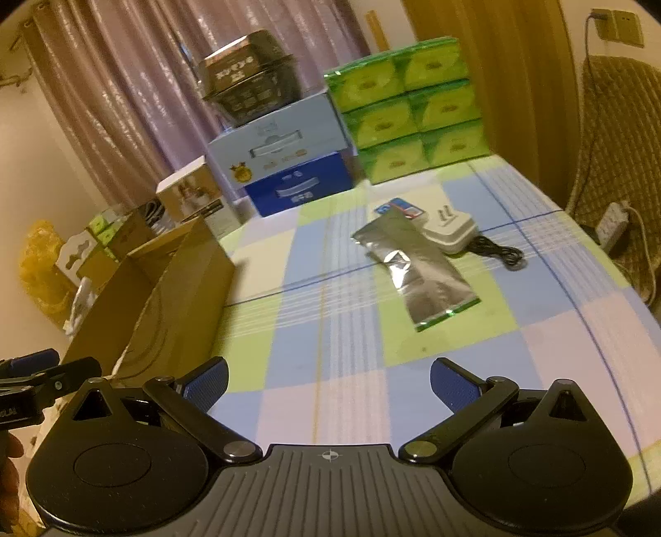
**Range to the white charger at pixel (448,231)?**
roughly 38 centimeters

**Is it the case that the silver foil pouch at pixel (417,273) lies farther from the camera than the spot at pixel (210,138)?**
no

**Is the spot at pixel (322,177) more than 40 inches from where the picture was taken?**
no

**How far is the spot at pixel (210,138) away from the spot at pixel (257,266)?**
roughly 130 centimeters

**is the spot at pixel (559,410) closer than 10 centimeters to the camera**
yes

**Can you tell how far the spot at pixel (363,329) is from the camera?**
roughly 37 centimeters

